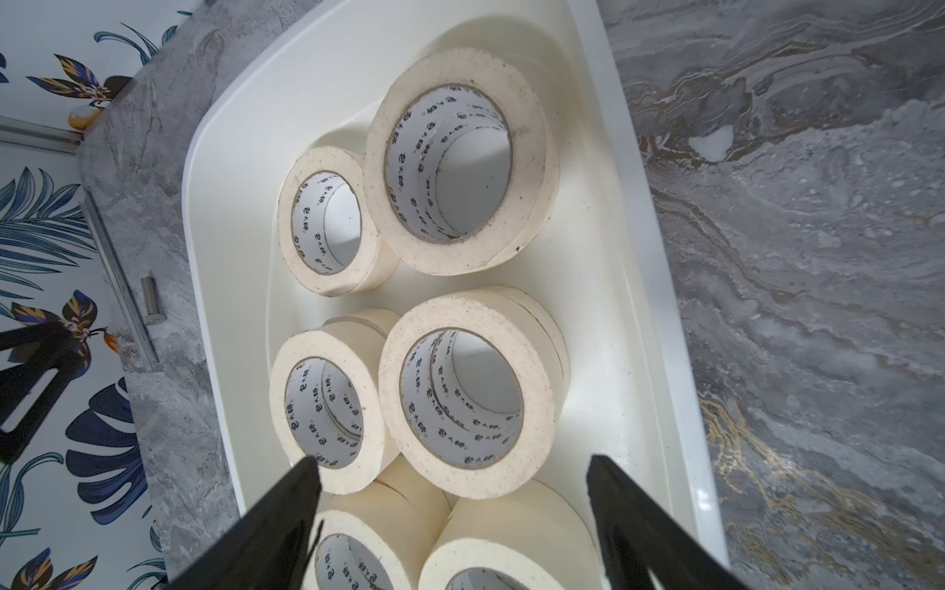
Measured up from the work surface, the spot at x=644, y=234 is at 3.6 in.
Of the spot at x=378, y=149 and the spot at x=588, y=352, the spot at x=588, y=352 is lower.
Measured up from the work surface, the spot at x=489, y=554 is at 2.6 in.
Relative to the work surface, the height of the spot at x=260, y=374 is 1.7 in.
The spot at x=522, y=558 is 2.7 in above the work surface.
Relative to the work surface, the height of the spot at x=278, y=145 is 1.0 in.
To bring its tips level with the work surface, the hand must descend 6.4 in.
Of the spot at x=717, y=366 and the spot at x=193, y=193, the spot at x=193, y=193 is higher.
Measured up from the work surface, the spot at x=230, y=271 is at 2.2 in.
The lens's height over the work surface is 9.7 in.
